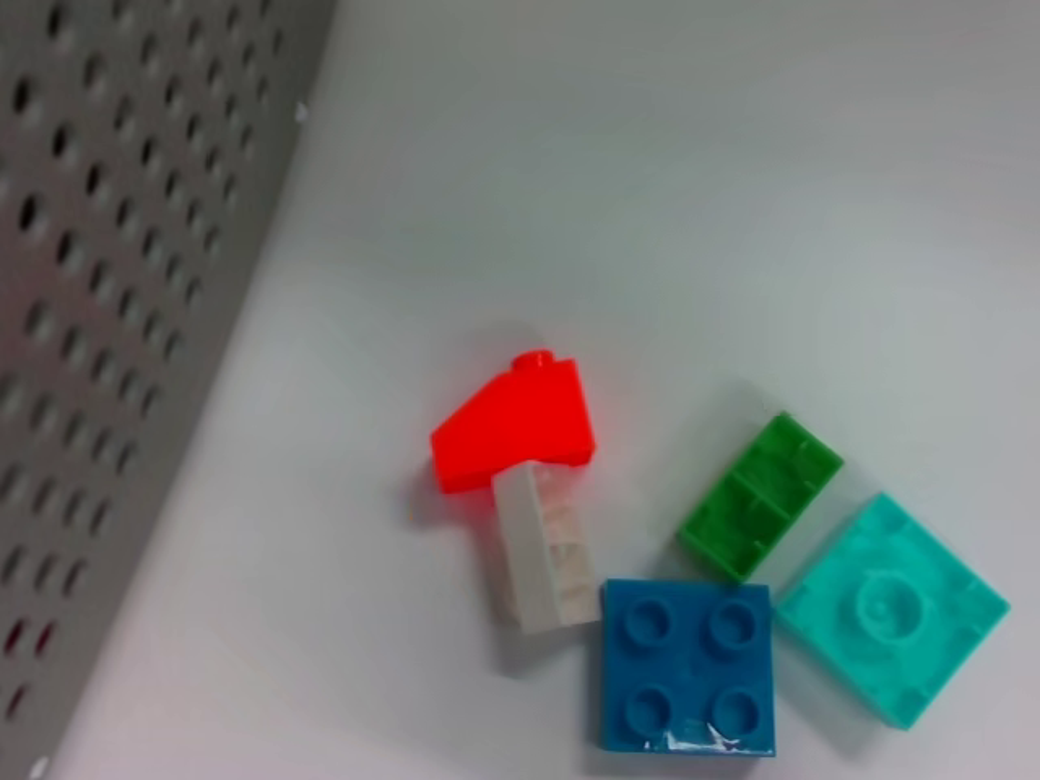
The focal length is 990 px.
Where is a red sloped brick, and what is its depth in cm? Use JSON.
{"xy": [514, 426], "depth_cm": 19.1}
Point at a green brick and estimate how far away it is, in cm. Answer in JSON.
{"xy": [758, 494], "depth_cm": 18.9}
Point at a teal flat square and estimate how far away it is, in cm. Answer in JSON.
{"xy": [888, 606], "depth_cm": 18.6}
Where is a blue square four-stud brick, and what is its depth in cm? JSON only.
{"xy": [689, 667], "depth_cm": 18.4}
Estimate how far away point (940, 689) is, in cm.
18.1
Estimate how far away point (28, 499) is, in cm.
13.8
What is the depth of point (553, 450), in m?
0.190
